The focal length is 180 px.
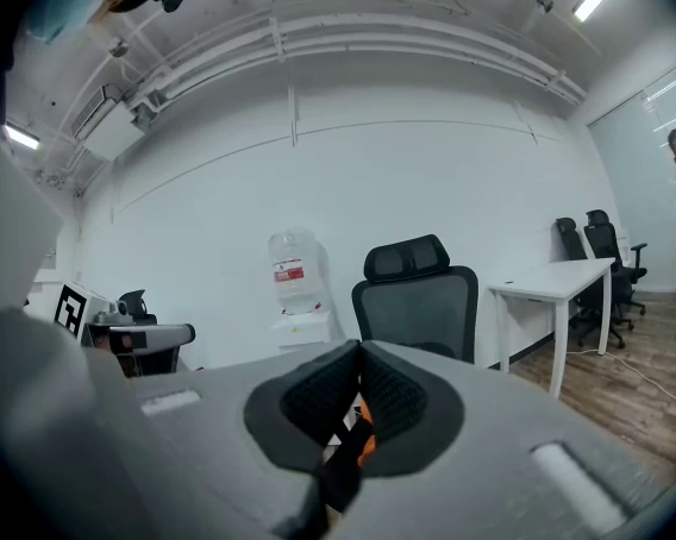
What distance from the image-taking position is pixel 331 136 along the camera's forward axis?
117.7 centimetres

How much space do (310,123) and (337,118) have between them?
0.228 metres

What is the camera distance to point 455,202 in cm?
110.9

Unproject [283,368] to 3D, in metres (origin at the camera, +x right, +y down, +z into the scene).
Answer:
(-0.025, 0.046, 0.079)

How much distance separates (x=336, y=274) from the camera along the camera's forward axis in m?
1.177

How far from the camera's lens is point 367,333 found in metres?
0.795

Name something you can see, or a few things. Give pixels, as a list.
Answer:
- orange bag (368, 444)

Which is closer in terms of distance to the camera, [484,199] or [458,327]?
[458,327]

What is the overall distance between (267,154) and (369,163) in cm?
81.0

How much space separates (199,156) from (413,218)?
6.385 feet

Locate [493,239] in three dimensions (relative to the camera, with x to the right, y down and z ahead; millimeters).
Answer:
(1192, -211, 1086)

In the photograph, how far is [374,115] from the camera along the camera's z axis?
45.27 inches

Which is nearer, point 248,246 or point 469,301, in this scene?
point 469,301

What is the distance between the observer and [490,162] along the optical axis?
1.070m

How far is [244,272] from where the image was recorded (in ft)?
4.022

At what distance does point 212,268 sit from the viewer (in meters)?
1.250

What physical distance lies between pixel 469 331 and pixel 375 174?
3.671 ft

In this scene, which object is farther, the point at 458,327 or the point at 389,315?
the point at 389,315
